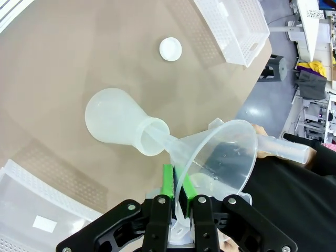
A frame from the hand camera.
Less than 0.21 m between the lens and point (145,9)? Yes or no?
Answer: No
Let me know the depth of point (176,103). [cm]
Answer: 45.4 cm
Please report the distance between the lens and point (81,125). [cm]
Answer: 33.2 cm
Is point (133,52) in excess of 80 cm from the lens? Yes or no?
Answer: No
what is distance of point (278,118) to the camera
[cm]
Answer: 283.9 cm
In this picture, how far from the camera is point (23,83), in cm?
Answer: 24.7 cm
